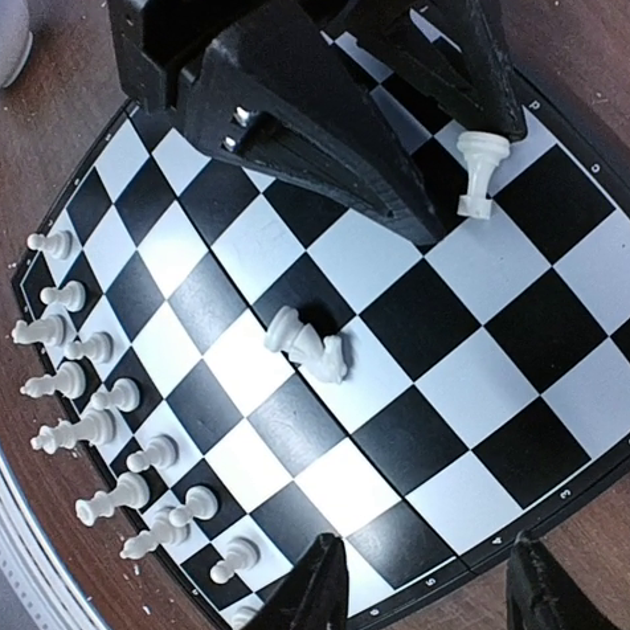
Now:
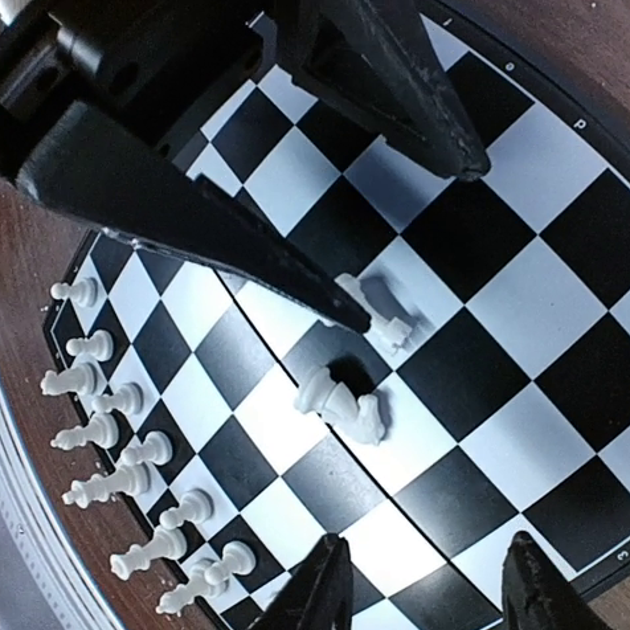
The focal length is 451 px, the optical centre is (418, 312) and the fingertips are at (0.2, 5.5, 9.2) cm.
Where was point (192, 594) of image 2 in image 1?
[155, 541]
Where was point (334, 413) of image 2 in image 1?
[301, 351]
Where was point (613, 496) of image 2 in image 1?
[556, 436]
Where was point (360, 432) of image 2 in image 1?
[324, 370]
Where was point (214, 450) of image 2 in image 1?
[182, 395]
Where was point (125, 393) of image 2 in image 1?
[95, 341]
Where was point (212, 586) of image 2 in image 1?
[174, 531]
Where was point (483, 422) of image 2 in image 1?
[437, 363]
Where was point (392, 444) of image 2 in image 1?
[353, 383]
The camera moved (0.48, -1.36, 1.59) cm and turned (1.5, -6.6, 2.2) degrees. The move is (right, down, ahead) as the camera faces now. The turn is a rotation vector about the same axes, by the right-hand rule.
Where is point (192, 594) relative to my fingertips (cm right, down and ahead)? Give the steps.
Same point in image 1: (155, 541)
Lens distortion: too large to triangulate
Estimated depth: about 15.6 cm
Right of the camera: about -10.1 cm
Down from the camera: about 12.6 cm
From the fingertips = (right, down, depth) - fingertips = (-10.1, 12.6, 15.6) - (0.2, 5.5, 9.2) = (-10.3, 7.1, 6.4) cm
Would closing now pinch that exact spot? no
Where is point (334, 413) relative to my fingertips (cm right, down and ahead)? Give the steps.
Same point in image 1: (301, 351)
Lens distortion: small
With the camera's turn undone = (301, 351) rotated by (-1.5, 6.6, -2.2) degrees = (357, 365)
Parallax in y = 365 - 413 = -48 px
Pixels from centre = 365 - 312 = 53 px
Depth = (focal length * move down - pixels from centre * move ahead) / parallax = (451 * (-1.36) - 53 * 1.59) / (-48) = (-613.36 - 84.27) / (-48) = -697.63 / (-48) = 14.5 cm
Right of the camera = (x - centre x) * depth / focal length = (334 - 418) * 14.5 / 451 = -2.7 cm
Down from the camera = (y - centre y) * depth / focal length = (413 - 312) * 14.5 / 451 = 3.2 cm
From the fingertips = (right, down, depth) - fingertips = (-2.7, 3.2, 14.5) - (0.2, 5.5, 9.2) = (-2.9, -2.3, 5.3) cm
Would closing now pinch that exact spot? no
